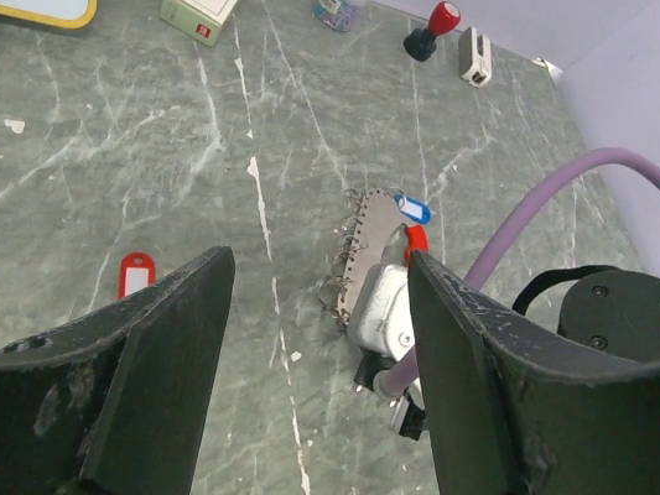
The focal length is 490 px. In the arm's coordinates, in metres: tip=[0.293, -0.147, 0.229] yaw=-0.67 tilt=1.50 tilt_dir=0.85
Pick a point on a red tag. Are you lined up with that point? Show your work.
Red tag: pixel (138, 269)
Where the gripper would land, going straight down: (167, 402)
Offset right in the image ≈ -0.038 m
Offset up in the image ≈ 0.081 m
Image right, in the arm's axes = (cos(yaw), sin(yaw)) = (cos(-0.67), sin(-0.67)) = (0.784, -0.621)
Image up, in the arm's axes = (-sin(yaw), cos(yaw)) = (0.621, 0.784)
Move = offset right × image right + offset up × image up = -0.038 × (0.784, -0.621) + 0.081 × (0.621, 0.784) = (0.021, 0.087) m
New position = tip + move = (0.293, -0.147) + (0.021, 0.087) = (0.314, -0.060) m
Length of the move = √(0.021² + 0.087²) = 0.089 m
Lined up (within 0.02 m)? 0.089 ≥ 0.02, so no
